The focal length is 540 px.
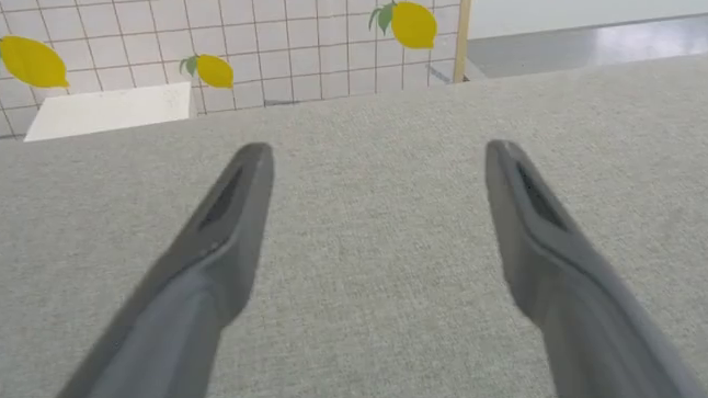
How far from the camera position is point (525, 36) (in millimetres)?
1170

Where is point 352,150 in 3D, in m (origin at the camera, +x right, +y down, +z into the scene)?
(-0.001, -0.030, 0.325)

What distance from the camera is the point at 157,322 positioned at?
0.232 ft

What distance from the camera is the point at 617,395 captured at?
64 millimetres

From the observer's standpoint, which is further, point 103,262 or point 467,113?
point 467,113

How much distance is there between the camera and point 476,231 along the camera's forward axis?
0.263m

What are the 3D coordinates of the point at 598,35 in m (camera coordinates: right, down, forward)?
(0.590, -0.392, 1.237)

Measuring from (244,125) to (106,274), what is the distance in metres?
0.141

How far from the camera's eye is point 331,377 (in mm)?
207

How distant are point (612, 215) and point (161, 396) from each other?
25.6 centimetres

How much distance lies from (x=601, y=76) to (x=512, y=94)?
84 millimetres

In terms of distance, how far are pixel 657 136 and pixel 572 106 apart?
0.057 meters

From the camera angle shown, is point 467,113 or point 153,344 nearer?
point 153,344

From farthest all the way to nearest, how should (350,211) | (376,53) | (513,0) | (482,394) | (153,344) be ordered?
1. (513,0)
2. (376,53)
3. (350,211)
4. (482,394)
5. (153,344)

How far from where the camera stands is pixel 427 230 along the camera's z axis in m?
0.265

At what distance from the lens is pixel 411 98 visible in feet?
1.255

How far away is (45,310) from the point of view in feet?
0.764

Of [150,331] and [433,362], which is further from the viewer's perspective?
[433,362]

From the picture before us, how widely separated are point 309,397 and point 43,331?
115 millimetres

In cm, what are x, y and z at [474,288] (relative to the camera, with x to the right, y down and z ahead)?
(5.2, 3.8, 23.7)

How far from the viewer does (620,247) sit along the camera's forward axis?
0.835ft

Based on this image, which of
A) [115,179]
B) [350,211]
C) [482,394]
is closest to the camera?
[482,394]

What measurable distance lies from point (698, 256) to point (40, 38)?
852 mm
